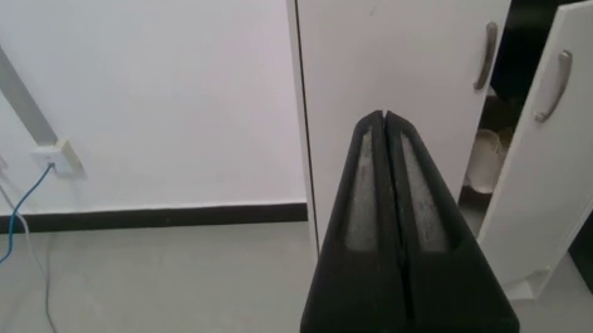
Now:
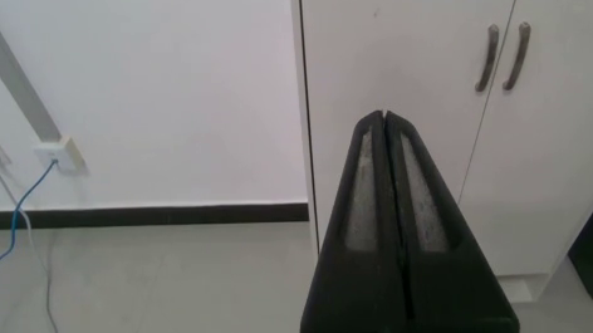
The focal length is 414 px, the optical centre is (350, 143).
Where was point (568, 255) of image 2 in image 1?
[568, 251]
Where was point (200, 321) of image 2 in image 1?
[200, 322]
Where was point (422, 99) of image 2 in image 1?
[420, 98]
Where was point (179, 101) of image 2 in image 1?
[175, 102]
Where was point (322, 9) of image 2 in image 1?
[318, 8]
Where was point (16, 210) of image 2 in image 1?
[14, 214]
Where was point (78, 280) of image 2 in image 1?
[77, 284]
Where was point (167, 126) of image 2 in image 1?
[164, 127]
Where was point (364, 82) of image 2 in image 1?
[362, 81]
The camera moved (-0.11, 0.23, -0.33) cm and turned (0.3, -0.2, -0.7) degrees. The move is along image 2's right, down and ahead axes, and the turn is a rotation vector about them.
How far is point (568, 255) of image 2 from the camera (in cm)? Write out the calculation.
Match in image 1: (568, 251)
Lens distortion: small
Corrected for the turn = (568, 251) rotated by (-0.3, 0.2, 0.7) degrees = (569, 256)
Disparity in x = 569 - 568 = 1 px, too small to triangulate
Estimated depth ≈ 91.1 cm
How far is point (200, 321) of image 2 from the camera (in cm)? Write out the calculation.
Match in image 1: (200, 322)
Lens distortion: small
Corrected for the turn = (200, 322) rotated by (-0.3, 0.2, 0.7) degrees = (199, 323)
Disparity in y = 323 - 321 = 2 px, too small to triangulate
Estimated depth ≈ 81.3 cm
